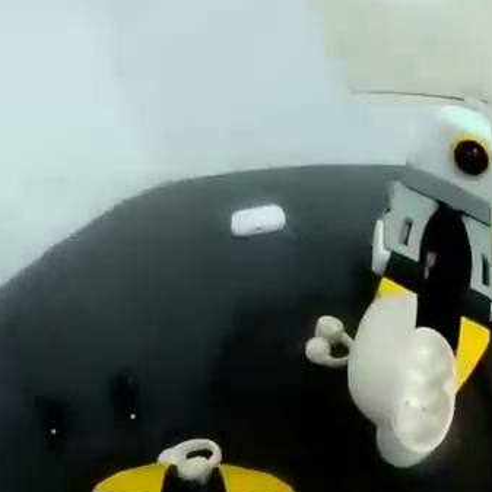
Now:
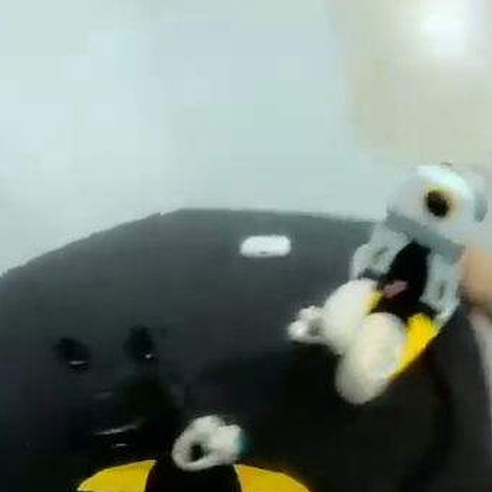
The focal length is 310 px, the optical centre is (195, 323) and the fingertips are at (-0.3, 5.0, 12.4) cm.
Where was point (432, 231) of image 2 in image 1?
[467, 193]
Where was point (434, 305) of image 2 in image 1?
[483, 291]
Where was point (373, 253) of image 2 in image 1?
[396, 227]
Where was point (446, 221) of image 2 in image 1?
[481, 179]
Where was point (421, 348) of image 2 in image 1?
[478, 357]
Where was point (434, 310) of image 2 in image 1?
[484, 297]
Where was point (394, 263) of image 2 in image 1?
[425, 239]
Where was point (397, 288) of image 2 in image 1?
[429, 266]
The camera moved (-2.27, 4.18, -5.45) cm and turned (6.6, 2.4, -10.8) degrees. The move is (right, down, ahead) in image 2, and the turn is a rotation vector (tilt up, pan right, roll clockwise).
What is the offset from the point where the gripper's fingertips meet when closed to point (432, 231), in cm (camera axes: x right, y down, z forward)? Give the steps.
Same point in image 1: (467, 193)
Lens distortion: too large to triangulate
Depth ≈ 18.7 cm
Right of the camera ≈ 19.1 cm
Down from the camera ≈ -7.4 cm
Offset = (right, down, depth) - fingertips = (19.1, -7.4, 18.7) - (-0.3, 5.0, 12.4) = (19.4, -12.4, 6.3) cm
Is that point where the fingertips would close? no
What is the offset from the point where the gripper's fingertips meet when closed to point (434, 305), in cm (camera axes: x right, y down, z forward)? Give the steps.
Same point in image 1: (483, 291)
Lens distortion: too large to triangulate
Depth ≈ 17.5 cm
Right of the camera ≈ 17.3 cm
Down from the camera ≈ -1.3 cm
Offset = (right, down, depth) - fingertips = (17.3, -1.3, 17.5) - (-0.3, 5.0, 12.4) = (17.6, -6.3, 5.1) cm
Is that point where the fingertips would close? no
